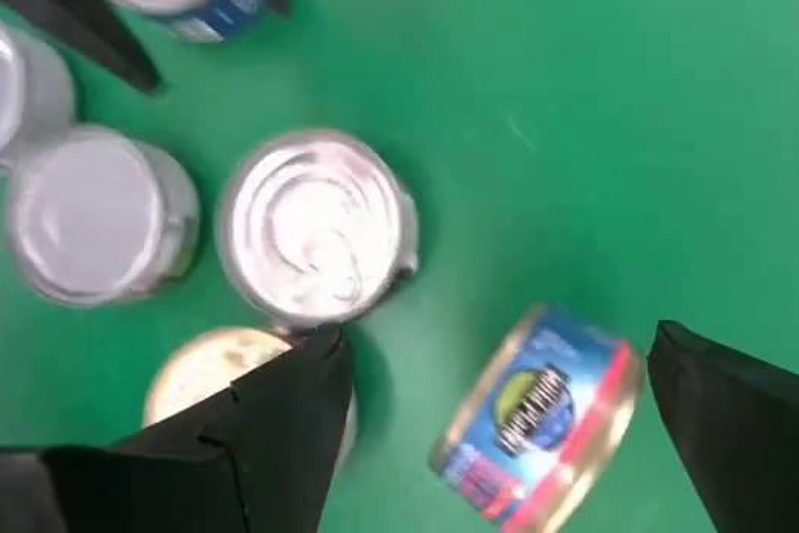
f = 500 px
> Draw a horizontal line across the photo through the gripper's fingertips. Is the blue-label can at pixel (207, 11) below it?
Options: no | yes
no
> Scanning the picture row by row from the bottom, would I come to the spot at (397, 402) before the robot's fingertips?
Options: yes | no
yes
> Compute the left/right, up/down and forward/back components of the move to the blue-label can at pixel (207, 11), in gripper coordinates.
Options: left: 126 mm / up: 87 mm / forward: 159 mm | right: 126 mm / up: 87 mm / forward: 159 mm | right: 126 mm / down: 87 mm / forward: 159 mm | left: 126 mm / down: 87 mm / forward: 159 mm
left: 126 mm / up: 87 mm / forward: 159 mm
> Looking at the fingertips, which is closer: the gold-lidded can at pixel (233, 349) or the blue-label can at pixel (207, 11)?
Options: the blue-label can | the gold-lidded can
the gold-lidded can
